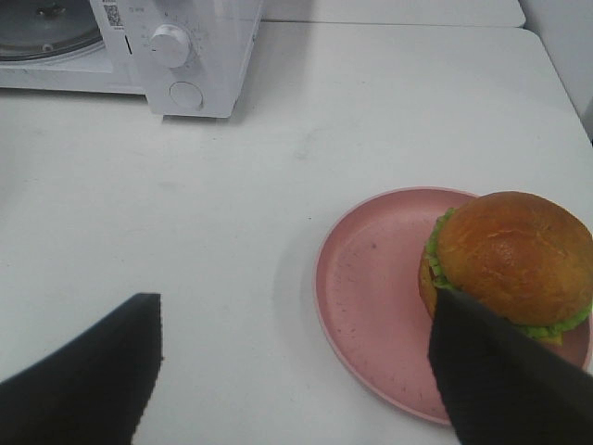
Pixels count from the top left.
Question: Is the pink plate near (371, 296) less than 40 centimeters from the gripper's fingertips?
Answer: yep

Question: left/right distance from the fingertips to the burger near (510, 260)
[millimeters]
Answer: For the burger near (510, 260): 144 millimeters to the right.

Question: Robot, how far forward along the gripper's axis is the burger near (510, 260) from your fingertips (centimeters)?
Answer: Roughly 16.9 centimeters ahead of the tips.

